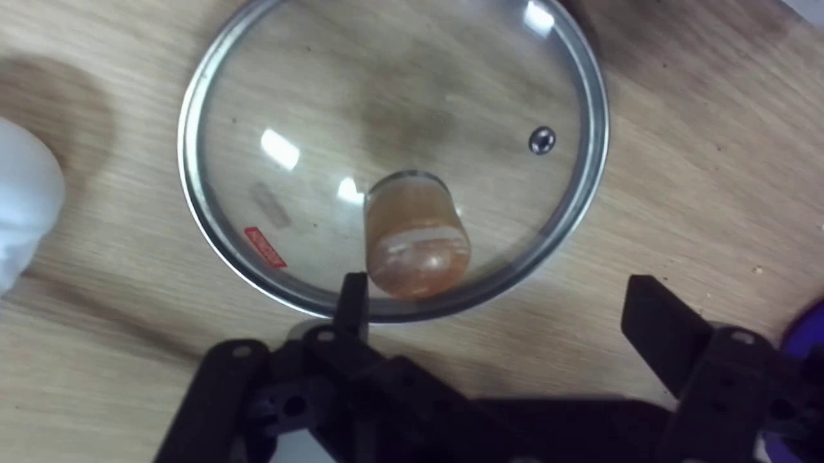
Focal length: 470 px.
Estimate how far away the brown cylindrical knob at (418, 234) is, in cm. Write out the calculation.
Physical span ~ 3.9 cm
Opposite edges: (366, 236), (465, 233)
Span in pixels = sqrt((465 - 366)**2 + (236 - 233)**2) = 99 px
Distance from the camera = focal length * physical span / span in pixels = 470 * 3.9 / 99 = 18.5 cm
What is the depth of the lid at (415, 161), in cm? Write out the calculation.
Physical span ~ 18.3 cm
Opposite edges: (179, 161), (604, 161)
Span in pixels = 604 - 179 = 425 px
Distance from the camera = focal length * physical span / span in pixels = 470 * 18.3 / 425 = 20.2 cm
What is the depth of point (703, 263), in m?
0.277
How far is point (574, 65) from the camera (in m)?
0.189
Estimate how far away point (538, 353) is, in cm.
31.4
